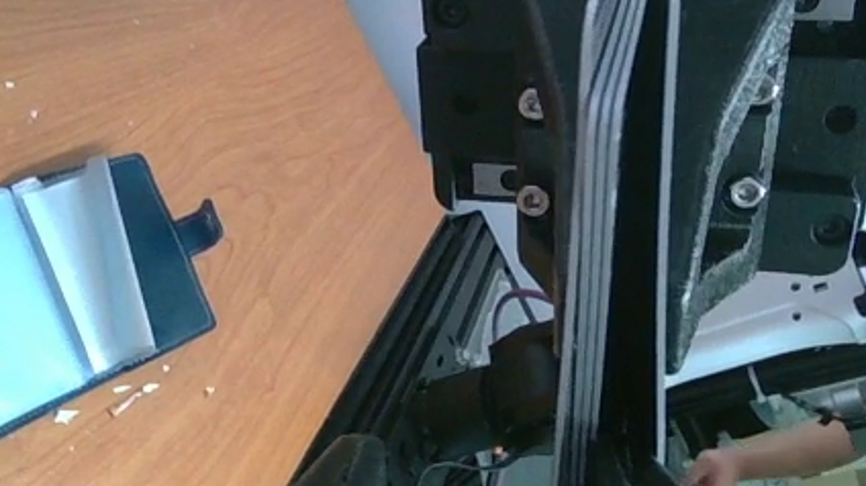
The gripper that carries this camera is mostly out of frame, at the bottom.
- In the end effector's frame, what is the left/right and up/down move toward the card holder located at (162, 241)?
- Left by 16.8 centimeters, down by 12.8 centimeters
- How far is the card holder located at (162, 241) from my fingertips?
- Around 36.4 centimeters
